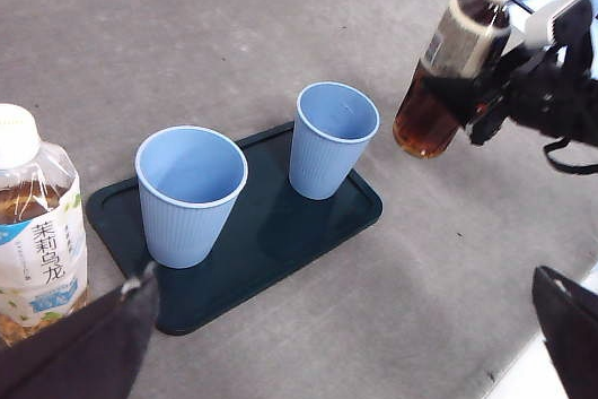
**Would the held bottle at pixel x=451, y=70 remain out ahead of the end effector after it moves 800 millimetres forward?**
no

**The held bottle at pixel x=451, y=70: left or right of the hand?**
right

